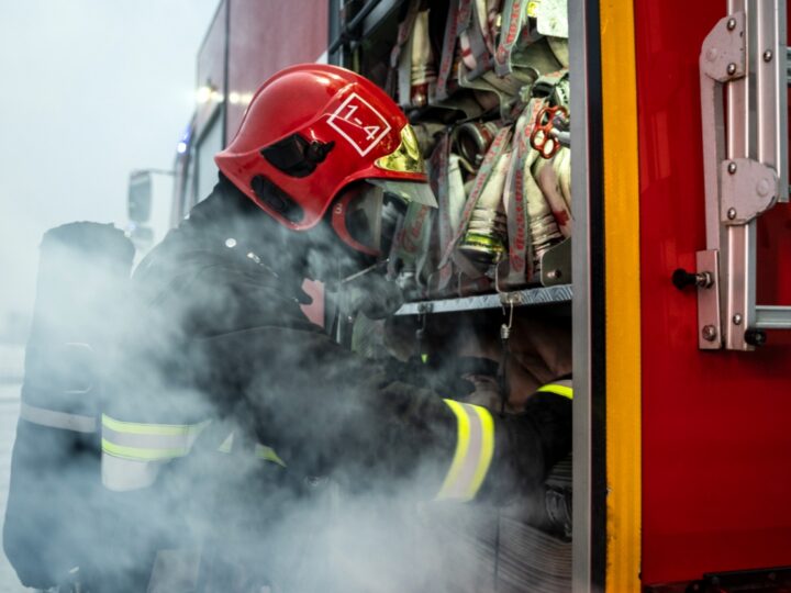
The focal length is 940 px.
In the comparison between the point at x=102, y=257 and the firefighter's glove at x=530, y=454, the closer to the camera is the firefighter's glove at x=530, y=454.
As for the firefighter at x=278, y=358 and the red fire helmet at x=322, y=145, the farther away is the red fire helmet.
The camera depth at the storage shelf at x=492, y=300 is 1.73 metres.
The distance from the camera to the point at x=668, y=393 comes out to 1.18 metres.
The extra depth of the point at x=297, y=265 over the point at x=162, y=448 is 0.23 metres.
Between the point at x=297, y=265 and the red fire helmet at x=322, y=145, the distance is 0.21 metres.
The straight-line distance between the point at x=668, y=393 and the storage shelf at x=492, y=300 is 0.59 metres.
